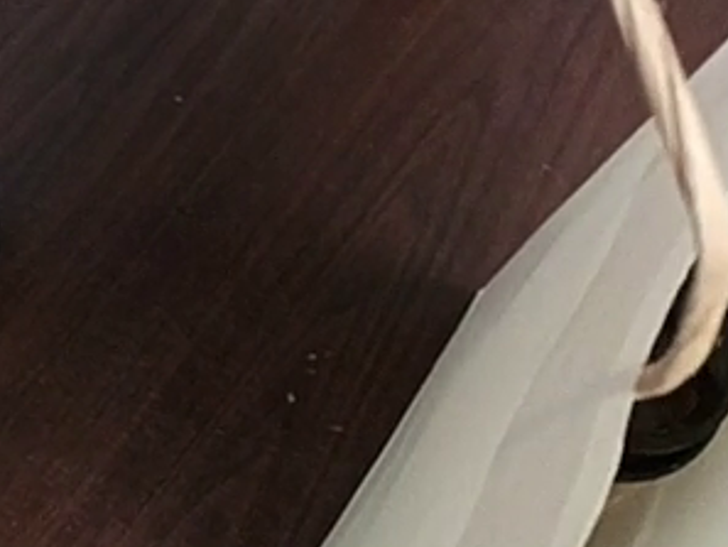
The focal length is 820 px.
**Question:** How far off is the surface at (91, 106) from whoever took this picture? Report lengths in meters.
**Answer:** ~0.399 m

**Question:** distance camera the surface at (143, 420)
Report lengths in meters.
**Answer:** ~0.352 m

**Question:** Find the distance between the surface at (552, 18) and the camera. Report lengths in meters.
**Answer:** ~0.483 m

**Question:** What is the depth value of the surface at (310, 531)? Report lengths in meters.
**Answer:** ~0.350 m

